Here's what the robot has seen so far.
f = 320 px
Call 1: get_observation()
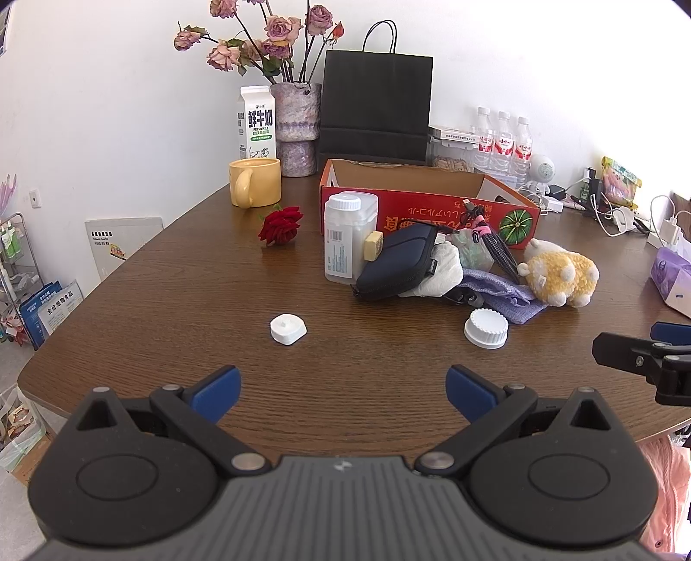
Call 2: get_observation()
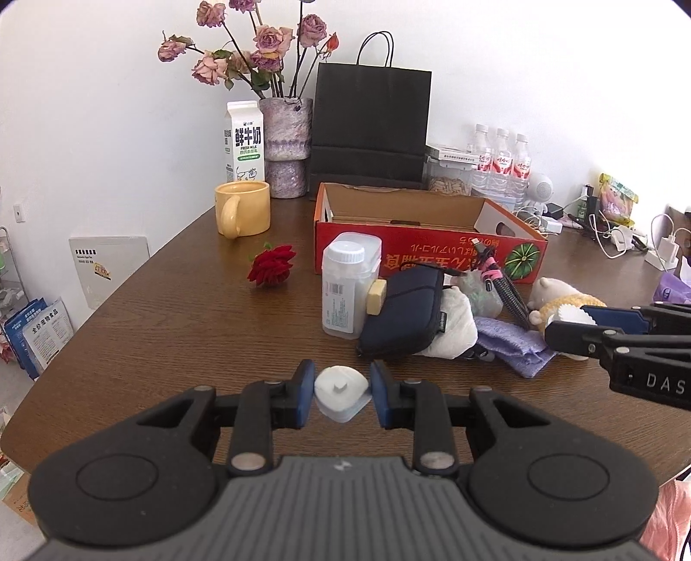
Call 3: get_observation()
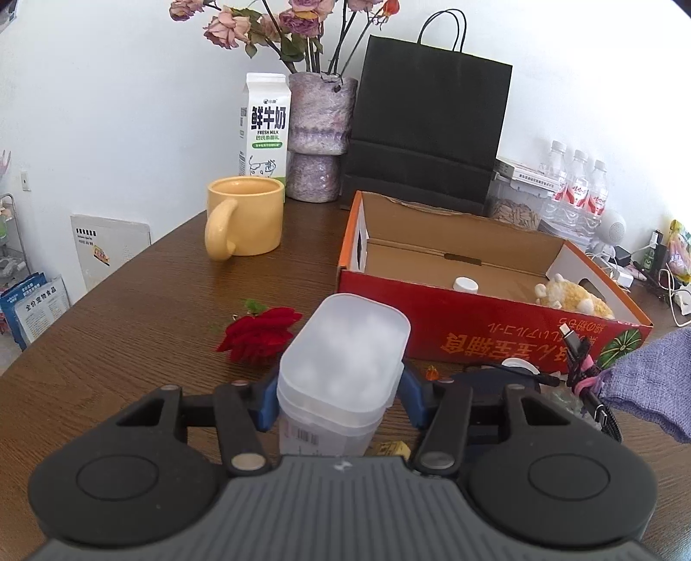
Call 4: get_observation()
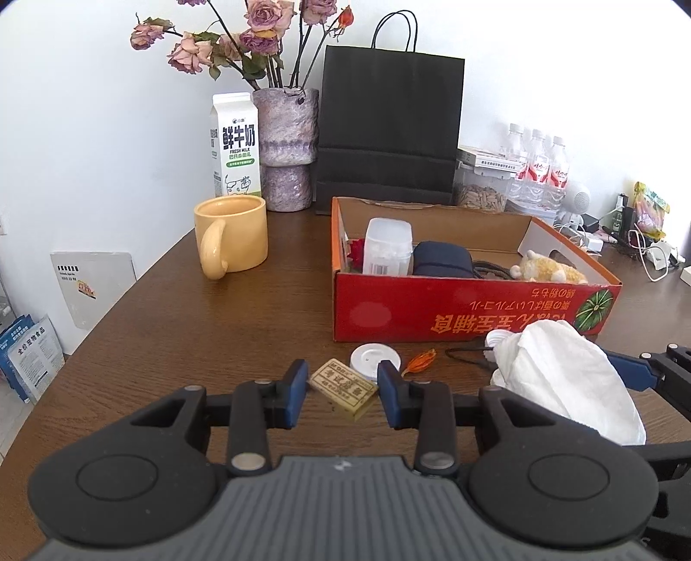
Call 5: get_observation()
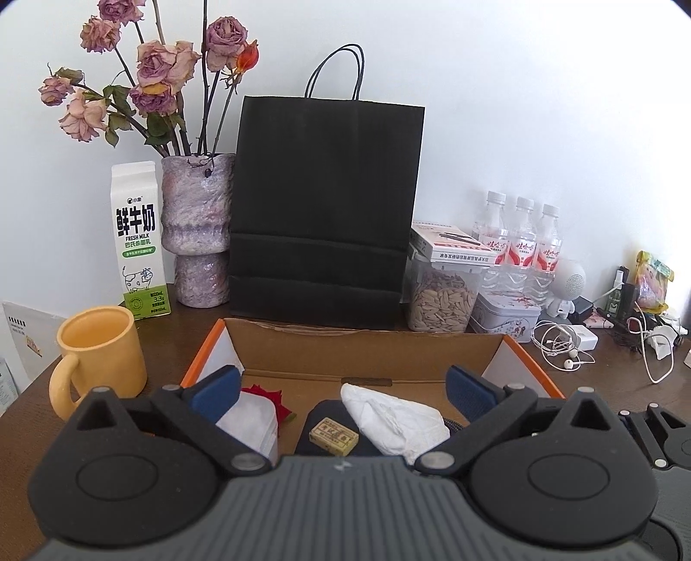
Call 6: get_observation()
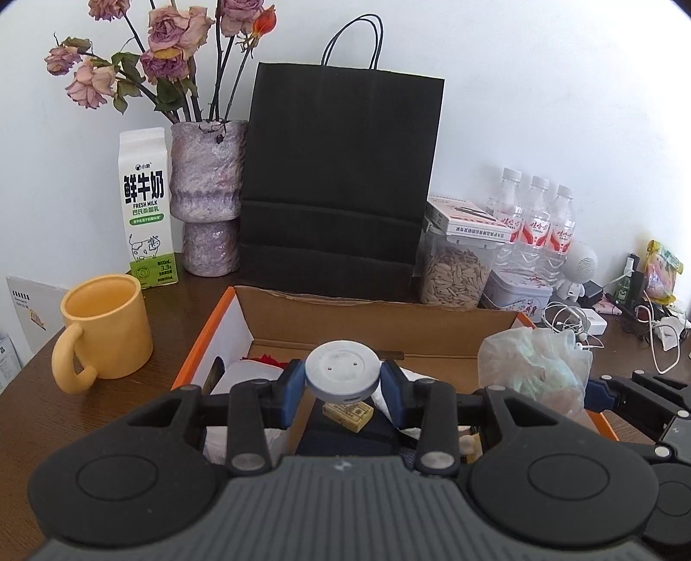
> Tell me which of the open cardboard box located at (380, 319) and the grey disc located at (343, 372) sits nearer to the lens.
The grey disc
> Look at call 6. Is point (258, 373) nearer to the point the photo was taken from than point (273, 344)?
Yes
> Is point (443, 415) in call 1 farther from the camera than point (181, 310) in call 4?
No
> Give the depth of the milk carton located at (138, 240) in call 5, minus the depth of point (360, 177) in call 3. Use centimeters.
-15.6 cm
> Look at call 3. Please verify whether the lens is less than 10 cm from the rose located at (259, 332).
No
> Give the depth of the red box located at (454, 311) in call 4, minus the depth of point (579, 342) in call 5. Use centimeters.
-17.3 cm
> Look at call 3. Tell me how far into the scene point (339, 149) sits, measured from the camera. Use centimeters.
52.9 cm
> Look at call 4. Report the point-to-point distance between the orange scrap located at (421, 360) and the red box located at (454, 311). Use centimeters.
5.3 cm
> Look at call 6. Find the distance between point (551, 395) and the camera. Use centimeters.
12.3 cm
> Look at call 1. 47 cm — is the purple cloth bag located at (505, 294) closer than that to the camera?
Yes
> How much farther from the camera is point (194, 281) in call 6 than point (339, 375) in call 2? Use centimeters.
32.9 cm
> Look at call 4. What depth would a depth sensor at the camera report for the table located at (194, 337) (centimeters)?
28.1 cm
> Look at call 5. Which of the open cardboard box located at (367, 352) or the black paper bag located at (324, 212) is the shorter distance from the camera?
The open cardboard box
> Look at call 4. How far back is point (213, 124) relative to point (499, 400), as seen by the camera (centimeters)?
38.2 cm
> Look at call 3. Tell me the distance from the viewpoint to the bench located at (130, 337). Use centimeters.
22.7 cm
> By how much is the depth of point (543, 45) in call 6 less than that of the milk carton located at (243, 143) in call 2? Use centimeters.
23.8 cm
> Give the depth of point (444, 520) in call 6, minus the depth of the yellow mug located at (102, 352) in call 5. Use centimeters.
-19.5 cm
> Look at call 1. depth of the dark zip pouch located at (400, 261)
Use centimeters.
29.3 cm
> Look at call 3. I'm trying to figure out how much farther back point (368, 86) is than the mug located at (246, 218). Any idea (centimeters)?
12.3 cm
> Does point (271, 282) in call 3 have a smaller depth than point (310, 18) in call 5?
Yes
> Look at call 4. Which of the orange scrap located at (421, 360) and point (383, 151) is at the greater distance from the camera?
Point (383, 151)
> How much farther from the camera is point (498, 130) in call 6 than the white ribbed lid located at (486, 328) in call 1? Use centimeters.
20.1 cm
